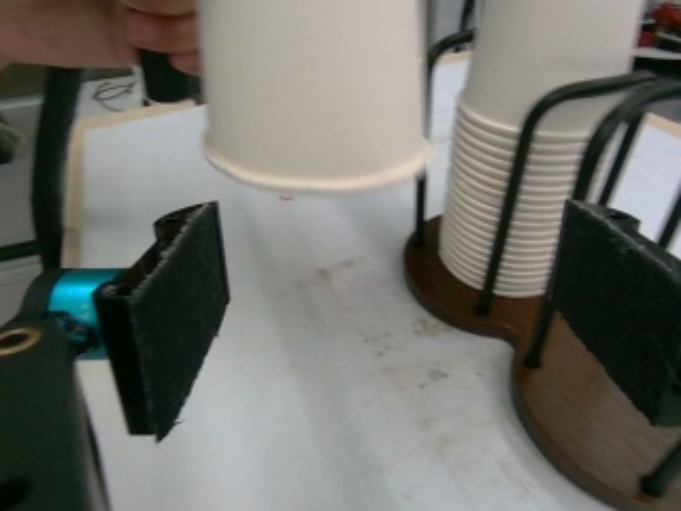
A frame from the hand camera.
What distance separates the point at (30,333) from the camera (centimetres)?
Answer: Maybe 6.9 cm.
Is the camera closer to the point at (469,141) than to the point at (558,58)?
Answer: No
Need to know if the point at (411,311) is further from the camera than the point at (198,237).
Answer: Yes
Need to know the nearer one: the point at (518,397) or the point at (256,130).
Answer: the point at (256,130)
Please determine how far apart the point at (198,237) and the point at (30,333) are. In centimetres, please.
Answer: Around 3.5 cm.
